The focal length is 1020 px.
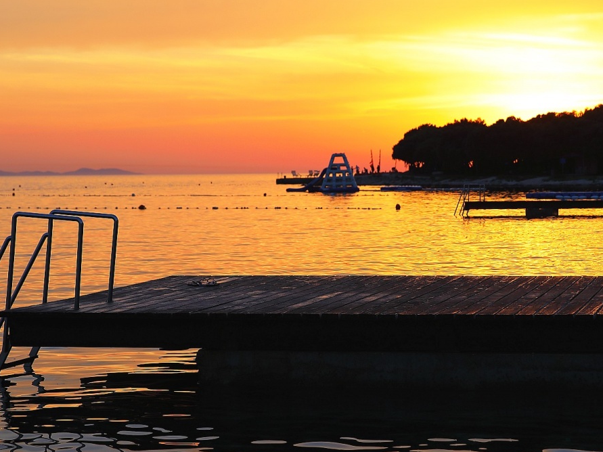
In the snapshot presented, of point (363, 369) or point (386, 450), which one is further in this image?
point (363, 369)

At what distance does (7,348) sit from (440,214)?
6785 centimetres

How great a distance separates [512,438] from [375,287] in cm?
484

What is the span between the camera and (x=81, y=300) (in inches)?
535

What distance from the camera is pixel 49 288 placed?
1013 inches

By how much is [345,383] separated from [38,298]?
12769 mm

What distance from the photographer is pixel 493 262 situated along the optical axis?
3286 cm

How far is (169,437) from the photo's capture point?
10582 mm

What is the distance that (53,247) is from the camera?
1789 inches

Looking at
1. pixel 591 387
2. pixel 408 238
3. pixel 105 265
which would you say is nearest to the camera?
pixel 591 387

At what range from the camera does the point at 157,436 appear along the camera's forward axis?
35.0 feet

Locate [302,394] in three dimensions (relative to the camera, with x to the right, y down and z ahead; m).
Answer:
(0.02, 2.03, 12.28)

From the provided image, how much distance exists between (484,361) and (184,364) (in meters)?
5.05

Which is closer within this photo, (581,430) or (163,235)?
(581,430)

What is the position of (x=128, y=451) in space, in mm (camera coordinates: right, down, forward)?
(-1688, 2209, 10015)

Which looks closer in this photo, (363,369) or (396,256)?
(363,369)

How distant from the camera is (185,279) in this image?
1659 centimetres

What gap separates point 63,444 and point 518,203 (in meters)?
63.5

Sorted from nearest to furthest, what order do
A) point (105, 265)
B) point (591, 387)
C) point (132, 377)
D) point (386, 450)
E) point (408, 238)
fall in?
point (386, 450), point (591, 387), point (132, 377), point (105, 265), point (408, 238)

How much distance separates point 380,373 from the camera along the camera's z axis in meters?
12.3

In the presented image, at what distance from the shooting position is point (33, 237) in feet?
202

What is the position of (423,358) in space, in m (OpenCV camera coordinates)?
(1.46, 1.59, 12.23)

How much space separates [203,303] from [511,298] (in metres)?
3.93
